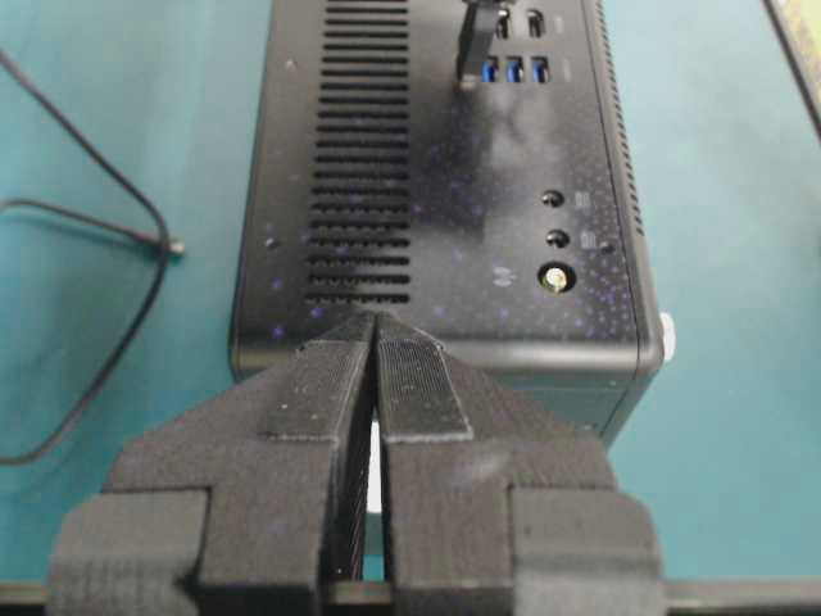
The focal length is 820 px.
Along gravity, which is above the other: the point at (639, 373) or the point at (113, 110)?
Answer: the point at (639, 373)
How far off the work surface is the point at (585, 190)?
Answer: 0.190 m
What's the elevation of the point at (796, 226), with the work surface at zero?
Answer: 0.000 m
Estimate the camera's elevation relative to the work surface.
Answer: 0.371 m
